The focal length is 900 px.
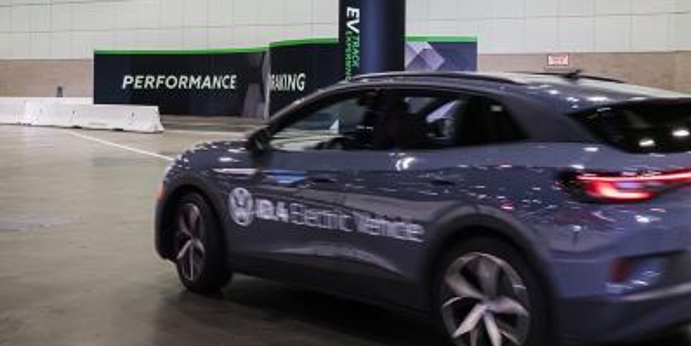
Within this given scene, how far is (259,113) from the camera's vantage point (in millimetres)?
37510

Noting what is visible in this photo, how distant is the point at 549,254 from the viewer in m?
4.25

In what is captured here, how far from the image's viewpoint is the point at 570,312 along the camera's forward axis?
422 cm

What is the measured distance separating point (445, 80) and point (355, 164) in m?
0.73

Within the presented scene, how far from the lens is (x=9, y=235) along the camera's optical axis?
9656mm

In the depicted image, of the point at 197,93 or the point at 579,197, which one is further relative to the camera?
the point at 197,93

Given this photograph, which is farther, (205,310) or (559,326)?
(205,310)

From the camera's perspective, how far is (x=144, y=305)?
21.1ft

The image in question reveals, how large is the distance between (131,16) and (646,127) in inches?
1632

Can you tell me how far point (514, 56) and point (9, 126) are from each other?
64.0ft

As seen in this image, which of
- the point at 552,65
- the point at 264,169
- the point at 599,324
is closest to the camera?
the point at 599,324

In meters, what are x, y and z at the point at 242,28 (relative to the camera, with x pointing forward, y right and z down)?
(40.21, -4.42, -6.29)

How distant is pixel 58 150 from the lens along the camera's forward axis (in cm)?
2224

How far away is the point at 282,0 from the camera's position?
3897 cm

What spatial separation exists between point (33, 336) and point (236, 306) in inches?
49.8

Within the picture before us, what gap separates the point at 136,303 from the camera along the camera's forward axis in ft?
21.4

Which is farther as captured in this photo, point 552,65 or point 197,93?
point 197,93

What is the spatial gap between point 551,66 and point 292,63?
958 centimetres

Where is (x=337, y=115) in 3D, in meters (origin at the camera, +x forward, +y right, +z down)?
(6.01, -0.04, -0.38)

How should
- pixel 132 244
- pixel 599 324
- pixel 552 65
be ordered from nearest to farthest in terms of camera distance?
pixel 599 324
pixel 132 244
pixel 552 65

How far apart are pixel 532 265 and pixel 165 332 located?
247 cm

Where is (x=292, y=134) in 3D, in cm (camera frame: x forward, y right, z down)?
(614, -34, -26)

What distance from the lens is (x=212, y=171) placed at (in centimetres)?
640
